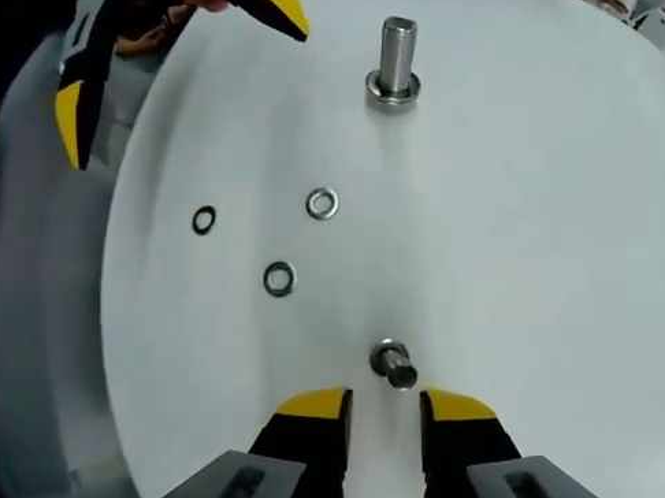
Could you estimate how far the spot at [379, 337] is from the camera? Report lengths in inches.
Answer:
5.7
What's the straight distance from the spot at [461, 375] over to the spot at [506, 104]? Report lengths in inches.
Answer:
7.9
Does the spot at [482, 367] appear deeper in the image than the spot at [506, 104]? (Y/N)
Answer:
N.
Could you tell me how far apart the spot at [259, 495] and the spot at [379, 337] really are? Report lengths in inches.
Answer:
4.2
